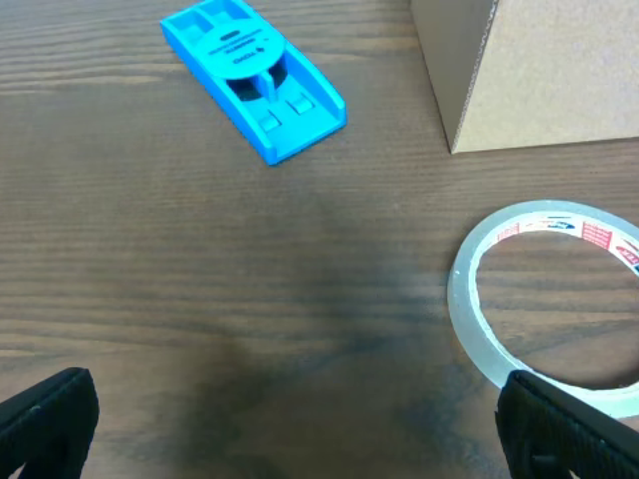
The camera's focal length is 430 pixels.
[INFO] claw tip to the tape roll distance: 16 cm
